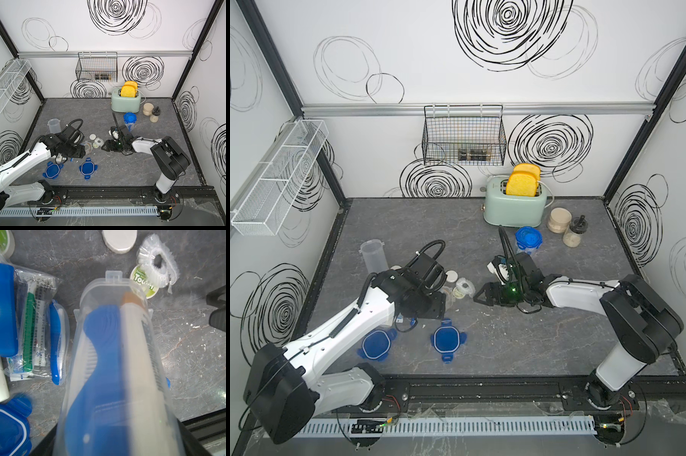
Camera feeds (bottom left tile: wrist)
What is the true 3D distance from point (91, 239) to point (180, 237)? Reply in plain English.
The 3D distance between point (91, 239) and point (180, 237) comes to 13.0 cm.
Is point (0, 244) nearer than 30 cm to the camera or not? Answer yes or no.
Yes.
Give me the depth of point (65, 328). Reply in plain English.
Along the camera's viewing axis, point (65, 328) is 17.4 cm out.
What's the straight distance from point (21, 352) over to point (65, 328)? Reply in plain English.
The Euclidean distance from point (21, 352) to point (65, 328) measures 5.9 cm.
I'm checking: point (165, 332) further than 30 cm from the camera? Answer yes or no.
No.
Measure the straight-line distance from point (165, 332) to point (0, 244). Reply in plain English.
The segment joining point (165, 332) and point (0, 244) has a length of 23.9 cm.
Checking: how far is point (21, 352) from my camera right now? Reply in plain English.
The camera is separated from point (21, 352) by 16.1 cm.
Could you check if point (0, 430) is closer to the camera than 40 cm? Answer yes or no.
Yes.
